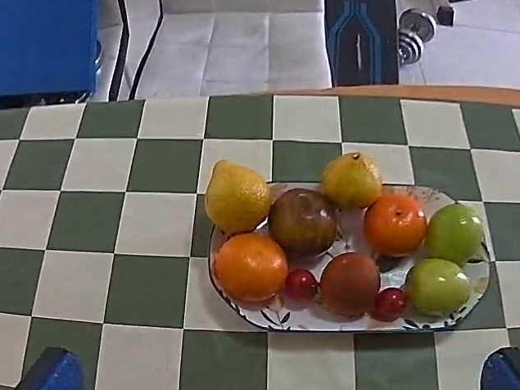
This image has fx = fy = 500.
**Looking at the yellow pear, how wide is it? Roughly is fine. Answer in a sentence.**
Edge to edge, the yellow pear spans 59 mm.

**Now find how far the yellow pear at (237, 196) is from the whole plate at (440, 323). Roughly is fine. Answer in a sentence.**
As the crow flies, the whole plate to the yellow pear is 220 mm.

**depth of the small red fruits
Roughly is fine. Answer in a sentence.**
The image puts the small red fruits at a depth of 453 mm.

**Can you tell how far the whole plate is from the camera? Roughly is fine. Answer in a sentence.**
The image puts the whole plate at a depth of 441 mm.

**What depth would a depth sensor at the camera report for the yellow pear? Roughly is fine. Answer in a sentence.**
From where the picture was taken, the yellow pear is about 443 mm away.

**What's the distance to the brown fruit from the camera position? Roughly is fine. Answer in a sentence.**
Measured from the camera, the brown fruit is 430 mm away.

